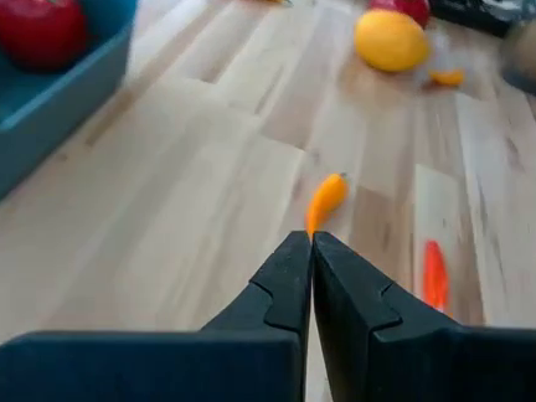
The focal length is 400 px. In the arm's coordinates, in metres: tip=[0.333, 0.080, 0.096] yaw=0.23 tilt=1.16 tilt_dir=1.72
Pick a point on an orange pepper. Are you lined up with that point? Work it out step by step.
Orange pepper: pixel (330, 192)
Where the gripper would land if it went straight down: (256, 390)
Offset right in the picture ≈ 0.043 m
Offset up in the picture ≈ 0.124 m
Picture right, in the arm's axes = (cos(yaw), sin(yaw)) = (cos(0.23), sin(0.23)) = (0.974, 0.228)
Picture up, in the arm's axes = (-sin(yaw), cos(yaw)) = (-0.228, 0.974)
Move = offset right · picture right + offset up · picture up = 0.043 · (0.974, 0.228) + 0.124 · (-0.228, 0.974) = (0.014, 0.131) m
Goal = tip + move = (0.333, 0.080) + (0.014, 0.131) = (0.347, 0.211) m
Distance to move = √(0.014² + 0.131²) = 0.132 m
Lined up (within 0.02 m)? 0.132 ≥ 0.02, so no
